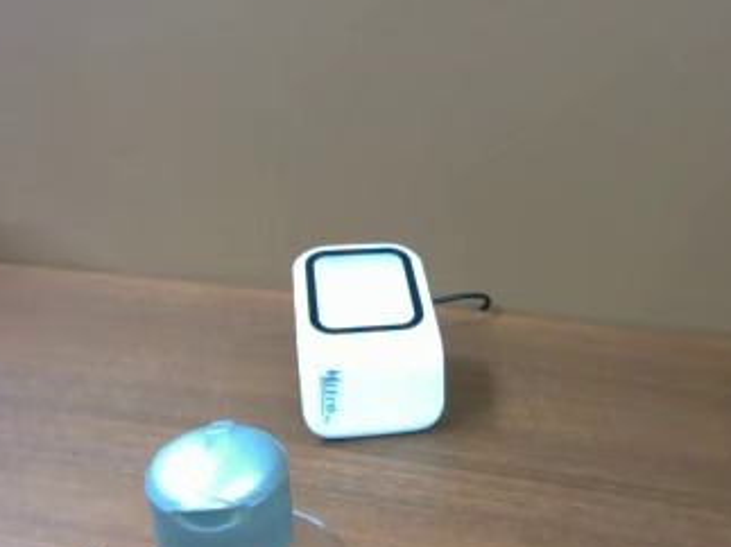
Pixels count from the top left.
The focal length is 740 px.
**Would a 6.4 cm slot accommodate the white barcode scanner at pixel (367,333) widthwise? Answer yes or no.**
no

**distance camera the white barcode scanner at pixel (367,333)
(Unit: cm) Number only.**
46.4

